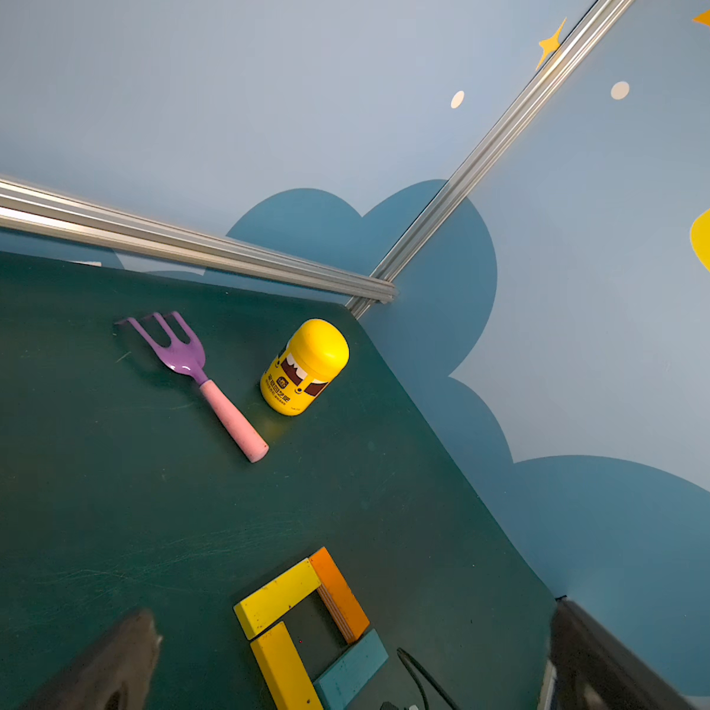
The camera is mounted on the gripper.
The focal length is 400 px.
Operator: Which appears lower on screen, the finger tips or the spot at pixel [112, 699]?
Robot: the spot at pixel [112, 699]
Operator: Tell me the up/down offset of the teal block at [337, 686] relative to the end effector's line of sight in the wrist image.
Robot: down 0.293 m
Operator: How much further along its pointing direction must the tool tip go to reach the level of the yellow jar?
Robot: ~0.357 m
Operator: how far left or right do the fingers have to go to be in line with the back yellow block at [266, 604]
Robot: left 0.074 m
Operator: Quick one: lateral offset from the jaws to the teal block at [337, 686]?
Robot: left 0.013 m
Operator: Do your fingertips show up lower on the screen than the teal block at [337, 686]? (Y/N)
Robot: N
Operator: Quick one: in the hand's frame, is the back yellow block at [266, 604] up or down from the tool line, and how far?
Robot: down 0.229 m
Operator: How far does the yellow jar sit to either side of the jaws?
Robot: left 0.045 m
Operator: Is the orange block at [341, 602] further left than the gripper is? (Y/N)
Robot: Y
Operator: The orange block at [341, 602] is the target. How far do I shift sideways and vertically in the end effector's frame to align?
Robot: left 0.011 m and down 0.274 m
